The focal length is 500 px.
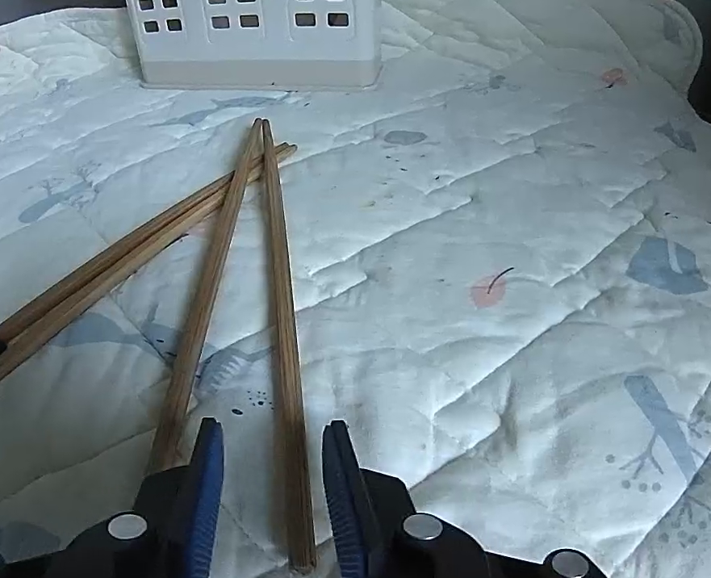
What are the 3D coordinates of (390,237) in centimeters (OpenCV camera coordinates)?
(1.5, -2.1, 20.9)

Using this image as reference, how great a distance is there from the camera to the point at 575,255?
203 mm

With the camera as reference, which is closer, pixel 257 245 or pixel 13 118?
pixel 257 245

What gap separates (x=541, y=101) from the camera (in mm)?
332

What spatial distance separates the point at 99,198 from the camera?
0.762 feet

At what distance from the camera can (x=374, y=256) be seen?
200 millimetres

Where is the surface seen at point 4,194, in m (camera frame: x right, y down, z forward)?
(-0.208, -0.060, 0.241)

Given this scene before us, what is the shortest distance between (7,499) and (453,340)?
15.6 cm

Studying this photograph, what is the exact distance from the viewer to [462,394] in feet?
0.497

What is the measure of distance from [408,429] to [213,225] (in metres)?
0.127

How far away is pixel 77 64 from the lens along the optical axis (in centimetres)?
39.9

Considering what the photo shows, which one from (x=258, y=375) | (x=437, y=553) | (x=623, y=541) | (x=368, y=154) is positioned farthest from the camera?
(x=368, y=154)

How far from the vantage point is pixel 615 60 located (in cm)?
36.9

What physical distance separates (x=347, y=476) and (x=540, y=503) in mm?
66

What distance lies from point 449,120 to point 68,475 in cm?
27.9

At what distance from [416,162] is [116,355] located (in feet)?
0.578

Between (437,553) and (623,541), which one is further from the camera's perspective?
(623,541)

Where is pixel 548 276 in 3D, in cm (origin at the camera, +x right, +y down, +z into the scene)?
(7.9, -0.6, 19.3)

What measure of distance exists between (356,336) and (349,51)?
0.233 meters

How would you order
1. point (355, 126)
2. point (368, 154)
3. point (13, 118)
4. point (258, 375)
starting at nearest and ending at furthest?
point (258, 375) < point (368, 154) < point (355, 126) < point (13, 118)

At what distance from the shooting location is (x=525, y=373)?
158mm

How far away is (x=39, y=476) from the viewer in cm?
12.3

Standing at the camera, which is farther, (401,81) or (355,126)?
(401,81)
